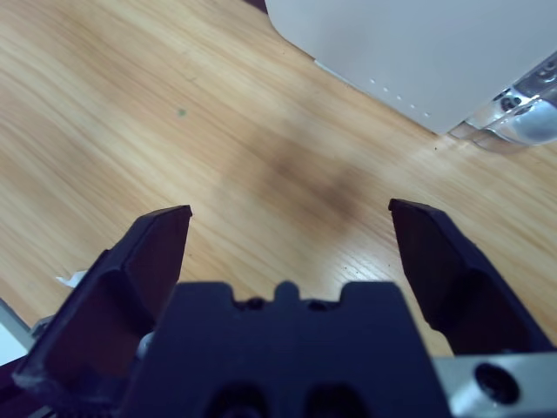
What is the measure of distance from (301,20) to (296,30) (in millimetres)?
16

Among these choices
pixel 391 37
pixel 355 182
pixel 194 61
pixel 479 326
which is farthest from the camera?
pixel 194 61

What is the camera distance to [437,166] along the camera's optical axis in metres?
0.214

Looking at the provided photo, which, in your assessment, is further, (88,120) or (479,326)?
(88,120)

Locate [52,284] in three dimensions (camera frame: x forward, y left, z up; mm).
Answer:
(259, 238, -65)

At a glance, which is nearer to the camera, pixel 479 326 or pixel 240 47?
pixel 479 326

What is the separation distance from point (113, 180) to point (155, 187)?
45mm

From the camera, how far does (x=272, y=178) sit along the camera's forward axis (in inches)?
9.12

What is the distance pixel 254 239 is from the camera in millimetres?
233

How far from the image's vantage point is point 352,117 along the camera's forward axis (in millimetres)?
223

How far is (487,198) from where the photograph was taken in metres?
0.208

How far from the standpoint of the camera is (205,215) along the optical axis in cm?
23.9

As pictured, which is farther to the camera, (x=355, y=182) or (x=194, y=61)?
(x=194, y=61)

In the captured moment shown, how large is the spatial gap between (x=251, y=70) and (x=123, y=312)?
0.748 ft

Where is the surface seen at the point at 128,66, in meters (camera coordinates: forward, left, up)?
(0.251, 0.155, 0.152)

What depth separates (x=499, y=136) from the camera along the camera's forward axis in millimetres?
183

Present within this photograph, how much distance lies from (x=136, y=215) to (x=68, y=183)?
8.3 centimetres

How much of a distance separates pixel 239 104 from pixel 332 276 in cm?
17.6

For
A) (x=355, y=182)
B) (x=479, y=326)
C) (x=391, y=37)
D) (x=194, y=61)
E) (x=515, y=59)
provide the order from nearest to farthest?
1. (x=479, y=326)
2. (x=515, y=59)
3. (x=391, y=37)
4. (x=355, y=182)
5. (x=194, y=61)

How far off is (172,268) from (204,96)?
0.194 metres

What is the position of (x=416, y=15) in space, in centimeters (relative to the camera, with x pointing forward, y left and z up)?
(12.8, -6.6, 10.4)

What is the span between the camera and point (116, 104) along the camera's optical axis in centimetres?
25.2

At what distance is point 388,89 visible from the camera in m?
0.196
